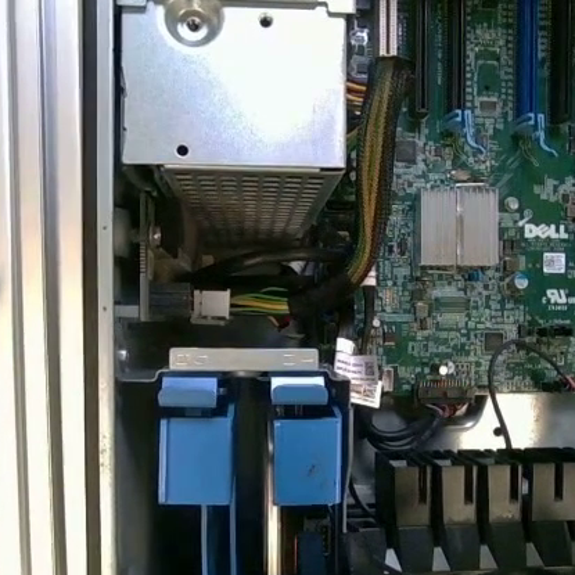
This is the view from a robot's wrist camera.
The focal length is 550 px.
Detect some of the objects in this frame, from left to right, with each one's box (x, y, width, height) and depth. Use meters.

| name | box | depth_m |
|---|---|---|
| silver heatsink | [121, 0, 234, 247] | 0.149 |
| black cable bundle | [183, 247, 162, 36] | 0.219 |
| black cable bundle | [288, 58, 122, 259] | 0.217 |
| black cable bundle | [356, 407, 89, 45] | 0.297 |
| black cable bundle | [360, 285, 17, 70] | 0.248 |
| silver heatsink | [414, 186, 86, 81] | 0.294 |

